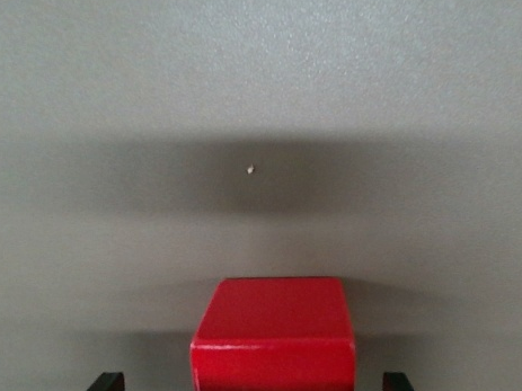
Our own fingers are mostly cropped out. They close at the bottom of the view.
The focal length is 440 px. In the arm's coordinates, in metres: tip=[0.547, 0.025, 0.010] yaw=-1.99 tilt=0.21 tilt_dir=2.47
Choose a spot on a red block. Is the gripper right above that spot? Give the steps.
Red block: pixel (272, 347)
Spot straight below the gripper: (254, 383)
Gap right in the picture: about 0.009 m
Gap up in the picture: about 0.031 m
Picture right, in the arm's axes = (cos(yaw), sin(yaw)) = (cos(-1.99), sin(-1.99)) = (-0.407, -0.913)
Picture up, in the arm's axes = (-sin(yaw), cos(yaw)) = (0.913, -0.407)
Move = gap right * picture right + gap up * picture up = 0.009 * (-0.407, -0.913) + 0.031 * (0.913, -0.407) = (0.025, -0.021) m
Target = tip + move = (0.547, 0.025) + (0.025, -0.021) = (0.572, 0.004) m
Distance to move = sqrt(0.025^2 + (-0.021)^2) = 0.033 m
Lined up (within 0.02 m)? 0.033 >= 0.02, so no
